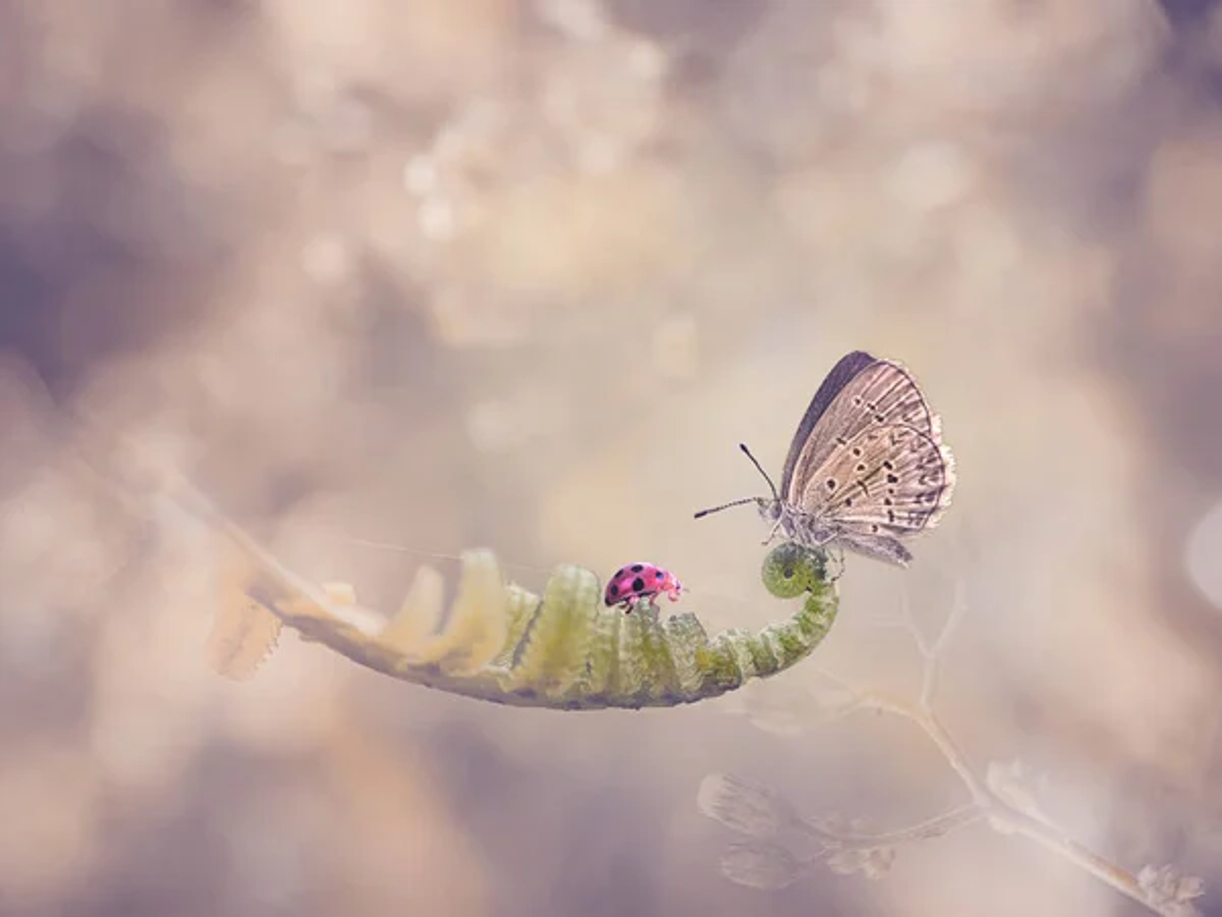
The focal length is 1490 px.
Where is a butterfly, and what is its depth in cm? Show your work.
Pixel: (860, 465)
Endpoints: (809, 547), (915, 380)
Size in pixels = √((915 − 809)² + (547 − 380)²) = 198 px
Physical size ≈ 1.5 cm
Depth = focal length × physical size / size in pixels = 1490 × 1.5 / 198 = 11.3 cm
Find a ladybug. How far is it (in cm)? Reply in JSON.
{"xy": [640, 585], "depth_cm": 10.8}
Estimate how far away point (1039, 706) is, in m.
0.144
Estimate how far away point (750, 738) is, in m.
0.144
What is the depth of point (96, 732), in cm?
13.8
